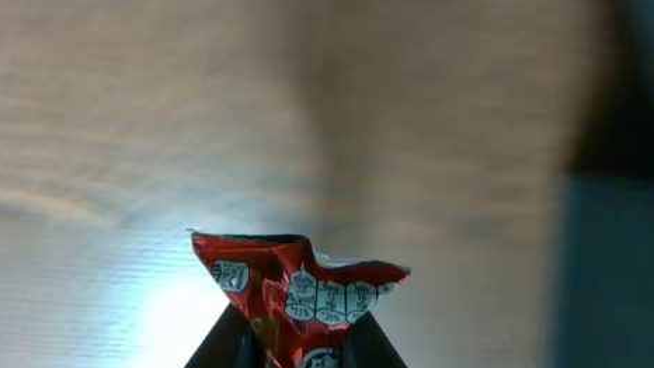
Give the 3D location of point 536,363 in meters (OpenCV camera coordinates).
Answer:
(0.101, 0.087, 0.233)

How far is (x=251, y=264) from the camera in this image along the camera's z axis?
0.079 metres

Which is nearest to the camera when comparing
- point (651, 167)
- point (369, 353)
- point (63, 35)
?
point (369, 353)

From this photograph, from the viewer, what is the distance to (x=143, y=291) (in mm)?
214

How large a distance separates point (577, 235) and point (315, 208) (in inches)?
4.74

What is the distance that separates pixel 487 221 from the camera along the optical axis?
0.727 feet

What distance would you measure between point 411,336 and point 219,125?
0.446 ft

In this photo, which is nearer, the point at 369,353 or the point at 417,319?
the point at 369,353

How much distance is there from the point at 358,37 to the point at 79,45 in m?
0.128

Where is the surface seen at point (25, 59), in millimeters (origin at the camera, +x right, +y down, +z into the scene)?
(-138, -57, 196)

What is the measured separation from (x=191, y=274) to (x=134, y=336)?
0.042 m

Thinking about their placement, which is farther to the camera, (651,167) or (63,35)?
(651,167)

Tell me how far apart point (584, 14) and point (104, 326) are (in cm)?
26.8

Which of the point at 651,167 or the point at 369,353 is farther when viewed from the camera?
the point at 651,167

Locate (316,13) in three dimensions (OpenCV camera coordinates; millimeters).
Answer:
(-5, -77, 203)

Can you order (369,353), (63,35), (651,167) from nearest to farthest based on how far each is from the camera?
(369,353)
(63,35)
(651,167)

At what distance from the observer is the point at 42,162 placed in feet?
0.663

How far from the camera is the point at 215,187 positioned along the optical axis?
0.210m

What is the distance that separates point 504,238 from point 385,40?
109 millimetres

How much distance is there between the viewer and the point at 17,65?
0.196 meters

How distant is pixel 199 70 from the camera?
0.202 metres

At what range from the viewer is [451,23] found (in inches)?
8.21

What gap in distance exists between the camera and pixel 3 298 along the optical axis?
209 millimetres
